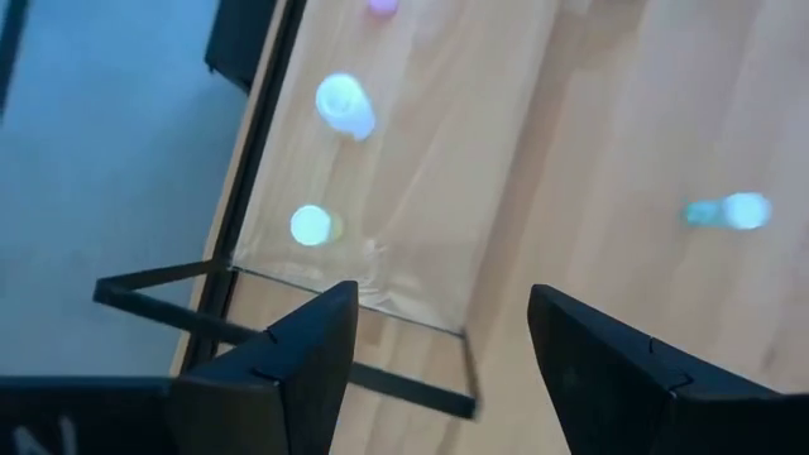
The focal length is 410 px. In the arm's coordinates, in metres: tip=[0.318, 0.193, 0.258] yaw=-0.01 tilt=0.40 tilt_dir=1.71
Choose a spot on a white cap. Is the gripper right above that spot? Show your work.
White cap: at (310, 223)
Going straight down, the gripper lands at: (440, 268)
Gap right in the image ≈ -0.085 m
Gap up in the image ≈ 0.033 m
Image right, in the arm's axes = (cos(yaw), sin(yaw)) = (cos(-0.01), sin(-0.01)) = (1.000, -0.010)
Image up, in the arm's axes = (-sin(yaw), cos(yaw)) = (0.010, 1.000)
Move = gap right * image right + gap up * image up = -0.085 * (1.000, -0.010) + 0.033 * (0.010, 1.000) = (-0.085, 0.034) m
Goal = tip + move = (0.318, 0.193) + (-0.085, 0.034) = (0.233, 0.227) m
Distance to move = sqrt((-0.085)^2 + 0.034^2) = 0.092 m
Lined up (within 0.02 m)? 0.092 >= 0.02, so no
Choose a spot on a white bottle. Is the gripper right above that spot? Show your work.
White bottle: at (341, 99)
Going straight down, the gripper lands at: (440, 268)
Gap right in the image ≈ -0.064 m
Gap up in the image ≈ 0.115 m
Image right, in the arm's axes = (cos(yaw), sin(yaw)) = (cos(-0.01), sin(-0.01)) = (1.000, -0.010)
Image up, in the arm's axes = (-sin(yaw), cos(yaw)) = (0.010, 1.000)
Move = gap right * image right + gap up * image up = -0.064 * (1.000, -0.010) + 0.115 * (0.010, 1.000) = (-0.063, 0.116) m
Goal = tip + move = (0.318, 0.193) + (-0.063, 0.116) = (0.255, 0.309) m
Distance to move = sqrt((-0.063)^2 + 0.116^2) = 0.132 m
Lined up (within 0.02 m)? 0.132 >= 0.02, so no
